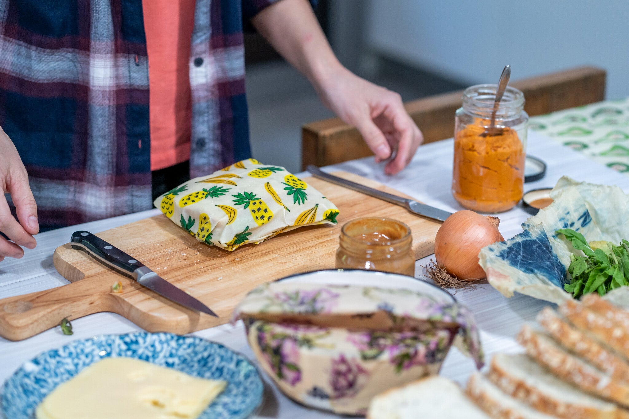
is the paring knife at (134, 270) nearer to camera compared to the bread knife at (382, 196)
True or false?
true

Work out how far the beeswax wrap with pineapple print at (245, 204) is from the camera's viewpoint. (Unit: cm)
96.4

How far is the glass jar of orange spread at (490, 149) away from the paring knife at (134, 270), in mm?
387

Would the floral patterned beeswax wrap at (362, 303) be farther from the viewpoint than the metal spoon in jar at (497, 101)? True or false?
false

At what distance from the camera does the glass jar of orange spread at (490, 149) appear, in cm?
101.3

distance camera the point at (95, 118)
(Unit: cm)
112.5

